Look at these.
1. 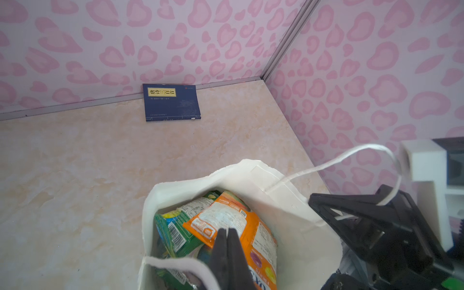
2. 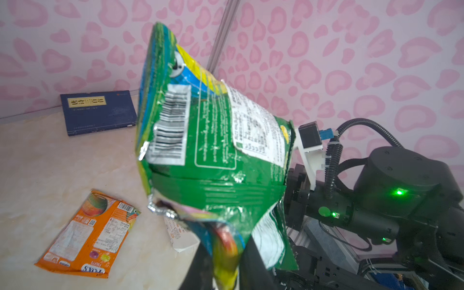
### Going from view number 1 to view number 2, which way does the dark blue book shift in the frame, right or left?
left

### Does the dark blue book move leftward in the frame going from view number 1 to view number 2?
yes

